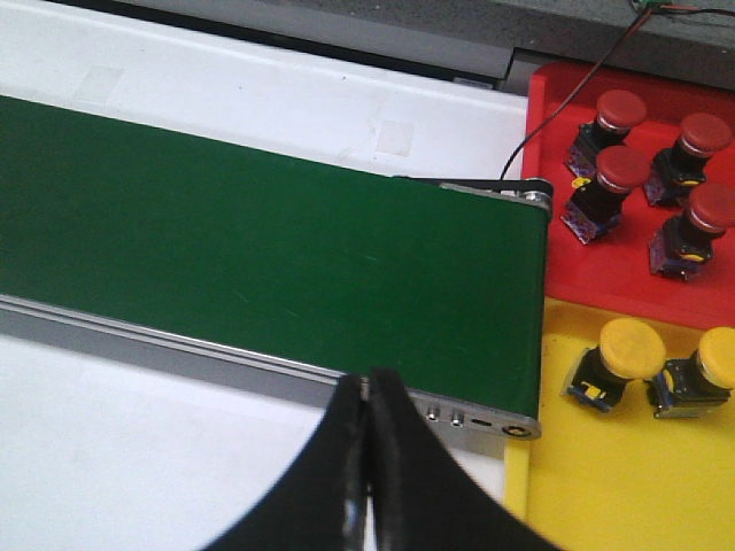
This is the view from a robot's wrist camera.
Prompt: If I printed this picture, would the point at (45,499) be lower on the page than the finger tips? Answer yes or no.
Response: Yes.

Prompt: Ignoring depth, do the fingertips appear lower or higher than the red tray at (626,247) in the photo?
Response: In the photo, the fingertips appear lower than the red tray at (626,247).

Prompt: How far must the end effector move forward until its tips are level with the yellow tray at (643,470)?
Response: 20.0 cm ahead.

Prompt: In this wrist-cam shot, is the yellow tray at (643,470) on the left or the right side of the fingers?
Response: The answer is right.

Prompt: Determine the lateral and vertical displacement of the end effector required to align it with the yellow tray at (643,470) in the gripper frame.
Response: Move 17.5 cm to the right and 18.2 cm down.

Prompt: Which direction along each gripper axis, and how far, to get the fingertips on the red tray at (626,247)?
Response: The TCP reaches the red tray at (626,247) after a tool-frame translation of 20.6 cm to the right, 7.9 cm down and 33.7 cm forward.

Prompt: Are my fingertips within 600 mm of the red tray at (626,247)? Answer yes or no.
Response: yes

